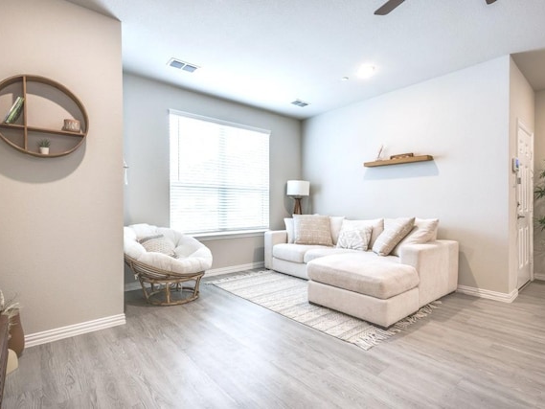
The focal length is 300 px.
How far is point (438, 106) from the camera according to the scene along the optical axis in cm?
386

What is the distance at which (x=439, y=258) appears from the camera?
128 inches

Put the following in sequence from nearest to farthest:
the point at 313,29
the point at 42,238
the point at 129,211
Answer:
the point at 42,238
the point at 313,29
the point at 129,211

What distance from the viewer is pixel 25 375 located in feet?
6.00

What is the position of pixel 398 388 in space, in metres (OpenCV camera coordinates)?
(0.74, 1.08, 1.77)

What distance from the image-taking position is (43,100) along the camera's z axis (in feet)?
7.51

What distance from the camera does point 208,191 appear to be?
443 cm

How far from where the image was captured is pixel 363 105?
470 centimetres

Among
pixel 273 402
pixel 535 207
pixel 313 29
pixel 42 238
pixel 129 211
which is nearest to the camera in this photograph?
pixel 273 402

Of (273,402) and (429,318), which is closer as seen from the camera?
(273,402)

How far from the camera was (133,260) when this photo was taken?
2.91 m

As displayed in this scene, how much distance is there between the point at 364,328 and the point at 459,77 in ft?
10.4

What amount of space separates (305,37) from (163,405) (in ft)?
10.3

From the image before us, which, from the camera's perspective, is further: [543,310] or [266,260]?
[266,260]

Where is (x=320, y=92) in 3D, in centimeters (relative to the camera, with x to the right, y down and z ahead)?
(69, -163, 436)

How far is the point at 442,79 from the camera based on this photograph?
150 inches

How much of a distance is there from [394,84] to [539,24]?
155 centimetres

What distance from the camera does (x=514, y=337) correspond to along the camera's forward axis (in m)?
2.44

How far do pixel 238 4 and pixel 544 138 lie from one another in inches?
179

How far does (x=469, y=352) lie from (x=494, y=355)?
0.15m

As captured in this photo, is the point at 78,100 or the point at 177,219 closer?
the point at 78,100

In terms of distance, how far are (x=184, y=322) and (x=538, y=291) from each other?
165 inches

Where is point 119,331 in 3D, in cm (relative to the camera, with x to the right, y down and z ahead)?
(-129, 107, 247)
